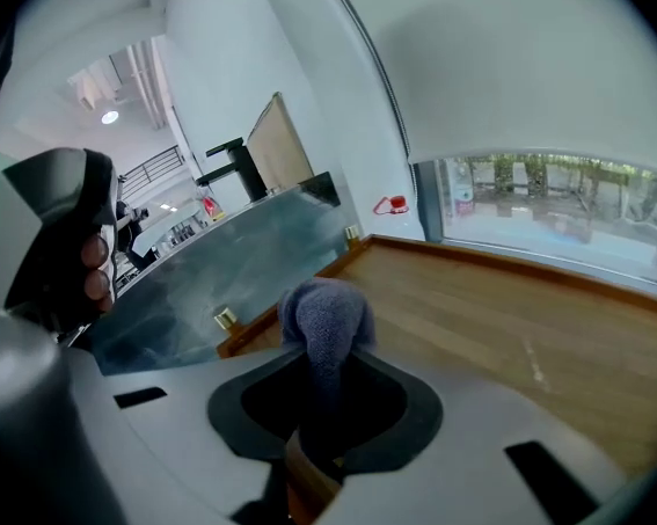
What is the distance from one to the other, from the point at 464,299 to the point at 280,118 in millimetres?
441

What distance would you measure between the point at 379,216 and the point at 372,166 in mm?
109

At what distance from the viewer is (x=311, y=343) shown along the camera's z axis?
0.089 metres

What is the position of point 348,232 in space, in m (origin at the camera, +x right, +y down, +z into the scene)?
(0.033, -0.051, 0.291)

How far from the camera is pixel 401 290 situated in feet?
0.631

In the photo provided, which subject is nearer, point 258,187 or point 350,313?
point 350,313

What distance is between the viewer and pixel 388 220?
1.140 ft

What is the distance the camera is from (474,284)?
156 millimetres

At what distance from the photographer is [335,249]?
30.5 cm

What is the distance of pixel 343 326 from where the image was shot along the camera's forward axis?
0.297 ft

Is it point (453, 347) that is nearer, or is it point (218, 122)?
point (453, 347)

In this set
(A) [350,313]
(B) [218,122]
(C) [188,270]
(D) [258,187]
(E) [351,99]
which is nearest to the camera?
(A) [350,313]

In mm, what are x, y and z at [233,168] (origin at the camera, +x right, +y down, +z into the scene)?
(-240, -234, 376)

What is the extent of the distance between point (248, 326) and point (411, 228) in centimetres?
34.3

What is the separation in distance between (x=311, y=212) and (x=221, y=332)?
8.72 inches

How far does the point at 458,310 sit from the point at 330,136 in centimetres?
31.9

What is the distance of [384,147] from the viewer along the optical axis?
34.7cm

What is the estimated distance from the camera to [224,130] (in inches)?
24.41

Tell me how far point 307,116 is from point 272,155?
0.601ft

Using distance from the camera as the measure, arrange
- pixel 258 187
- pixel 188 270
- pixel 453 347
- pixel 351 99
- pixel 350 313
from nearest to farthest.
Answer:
pixel 350 313 → pixel 453 347 → pixel 188 270 → pixel 351 99 → pixel 258 187

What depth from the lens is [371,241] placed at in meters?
0.294

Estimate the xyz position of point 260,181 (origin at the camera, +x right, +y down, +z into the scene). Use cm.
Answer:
(-18.2, -21.4, 42.0)

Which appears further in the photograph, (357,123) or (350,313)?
(357,123)
